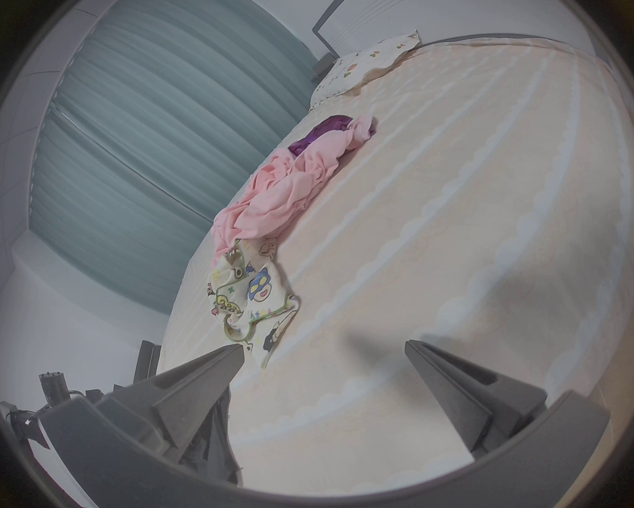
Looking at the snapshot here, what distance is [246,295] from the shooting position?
23.2 cm

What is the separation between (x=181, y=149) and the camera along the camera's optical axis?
110.6cm

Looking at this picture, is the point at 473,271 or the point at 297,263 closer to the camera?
the point at 473,271

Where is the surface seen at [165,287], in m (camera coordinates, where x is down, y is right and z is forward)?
(0.392, -1.839, 1.729)

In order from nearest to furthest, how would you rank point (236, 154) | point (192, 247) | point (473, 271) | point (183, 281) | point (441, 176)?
point (473, 271), point (441, 176), point (183, 281), point (236, 154), point (192, 247)

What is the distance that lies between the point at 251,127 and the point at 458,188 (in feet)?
5.22

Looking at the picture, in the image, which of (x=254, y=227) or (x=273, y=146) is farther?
(x=273, y=146)

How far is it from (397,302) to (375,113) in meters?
0.41

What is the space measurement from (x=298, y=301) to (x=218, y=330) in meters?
0.23

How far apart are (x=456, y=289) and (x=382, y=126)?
314 millimetres

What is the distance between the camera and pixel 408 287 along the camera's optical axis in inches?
4.91

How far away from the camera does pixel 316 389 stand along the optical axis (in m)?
0.13

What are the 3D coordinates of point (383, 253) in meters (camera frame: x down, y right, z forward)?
(-0.001, 0.061, 0.156)

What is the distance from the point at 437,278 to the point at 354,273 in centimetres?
7.5

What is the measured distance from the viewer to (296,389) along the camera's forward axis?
0.14 m

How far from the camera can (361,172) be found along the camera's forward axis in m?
0.24

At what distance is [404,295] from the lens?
123mm

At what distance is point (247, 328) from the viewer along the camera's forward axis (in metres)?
0.21

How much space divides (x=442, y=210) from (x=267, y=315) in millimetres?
209

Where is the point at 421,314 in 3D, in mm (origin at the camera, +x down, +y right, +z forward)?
(42, 72, 108)

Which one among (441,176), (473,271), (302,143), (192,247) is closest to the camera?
(473,271)

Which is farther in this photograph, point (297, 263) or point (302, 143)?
point (302, 143)

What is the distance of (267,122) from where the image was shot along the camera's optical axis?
1224mm
